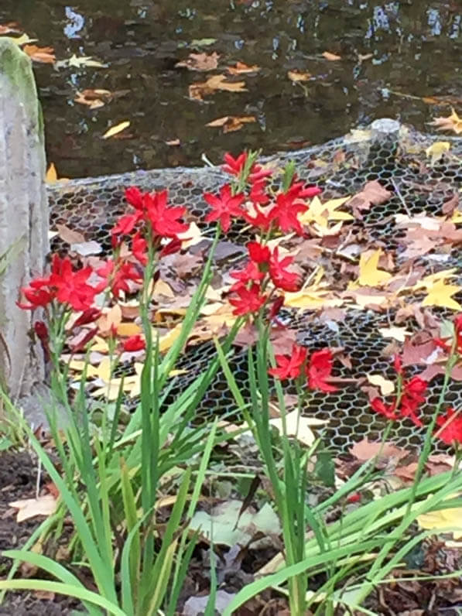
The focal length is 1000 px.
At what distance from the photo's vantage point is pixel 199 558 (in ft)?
5.73

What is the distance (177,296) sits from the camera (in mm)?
3037

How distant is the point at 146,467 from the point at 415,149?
2.60 meters

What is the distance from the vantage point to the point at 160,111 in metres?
4.82

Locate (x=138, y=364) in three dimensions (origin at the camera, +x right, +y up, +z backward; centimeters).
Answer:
(-24, -15, -265)

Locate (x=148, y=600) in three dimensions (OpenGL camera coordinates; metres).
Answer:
(-0.12, -0.42, -1.42)

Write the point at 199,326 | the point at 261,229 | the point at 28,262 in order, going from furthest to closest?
the point at 199,326 → the point at 28,262 → the point at 261,229

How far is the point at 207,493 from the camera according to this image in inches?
74.4

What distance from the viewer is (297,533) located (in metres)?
1.45

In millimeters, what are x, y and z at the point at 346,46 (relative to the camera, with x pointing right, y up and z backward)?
(645, 1465, -5570)

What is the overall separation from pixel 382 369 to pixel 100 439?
0.95m

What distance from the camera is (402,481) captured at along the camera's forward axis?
2049 mm

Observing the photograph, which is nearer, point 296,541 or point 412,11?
point 296,541

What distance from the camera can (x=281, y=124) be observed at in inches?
184

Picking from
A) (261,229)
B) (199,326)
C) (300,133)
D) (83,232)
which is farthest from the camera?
(300,133)

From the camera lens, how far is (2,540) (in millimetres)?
1745

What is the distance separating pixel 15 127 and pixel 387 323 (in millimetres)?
1202

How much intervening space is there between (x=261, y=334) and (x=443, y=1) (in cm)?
530

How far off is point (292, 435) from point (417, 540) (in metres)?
0.88

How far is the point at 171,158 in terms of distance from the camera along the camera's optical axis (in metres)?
4.41

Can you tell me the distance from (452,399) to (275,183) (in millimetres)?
1373

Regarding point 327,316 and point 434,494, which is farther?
point 327,316

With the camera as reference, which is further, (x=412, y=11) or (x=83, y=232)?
(x=412, y=11)
